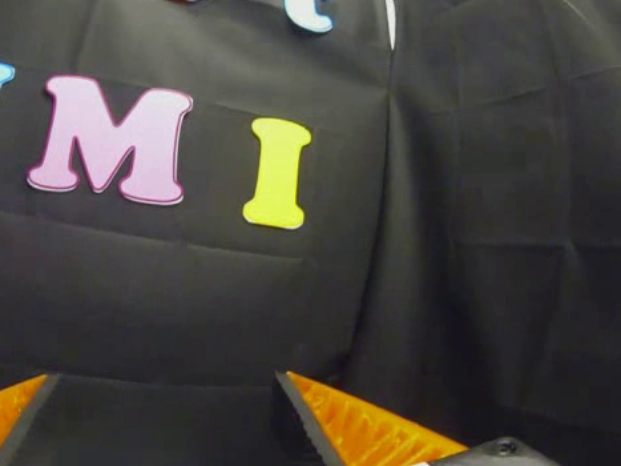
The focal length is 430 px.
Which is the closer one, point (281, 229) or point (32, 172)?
point (32, 172)

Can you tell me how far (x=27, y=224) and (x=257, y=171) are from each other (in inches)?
22.47

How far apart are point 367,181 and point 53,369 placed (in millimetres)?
983

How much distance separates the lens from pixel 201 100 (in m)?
0.997

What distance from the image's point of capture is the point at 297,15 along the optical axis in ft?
3.776

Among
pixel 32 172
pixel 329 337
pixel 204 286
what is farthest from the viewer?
pixel 329 337

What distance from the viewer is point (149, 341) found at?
3.003ft

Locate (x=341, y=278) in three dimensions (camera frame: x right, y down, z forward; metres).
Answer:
(0.087, 0.141, 1.154)

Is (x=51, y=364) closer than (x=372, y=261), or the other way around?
(x=51, y=364)

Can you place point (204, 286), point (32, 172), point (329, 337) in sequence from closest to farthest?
point (32, 172), point (204, 286), point (329, 337)

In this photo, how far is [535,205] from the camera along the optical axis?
822 mm

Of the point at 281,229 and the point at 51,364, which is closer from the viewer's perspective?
the point at 51,364

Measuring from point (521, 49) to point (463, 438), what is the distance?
100.3cm

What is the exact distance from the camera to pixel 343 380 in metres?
1.170

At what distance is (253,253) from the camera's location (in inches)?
40.82

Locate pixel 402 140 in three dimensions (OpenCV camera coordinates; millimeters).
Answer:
(281, -296, 1215)

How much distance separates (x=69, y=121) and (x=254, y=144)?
0.461 meters

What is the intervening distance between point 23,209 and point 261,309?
62.7 cm

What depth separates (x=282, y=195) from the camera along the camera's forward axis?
108.0cm

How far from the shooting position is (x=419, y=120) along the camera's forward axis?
115.4 cm

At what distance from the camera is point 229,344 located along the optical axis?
1.009m

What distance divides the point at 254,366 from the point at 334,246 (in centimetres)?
40.9

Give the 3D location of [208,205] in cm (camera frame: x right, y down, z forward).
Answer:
(-24.0, -7.3, 98.7)
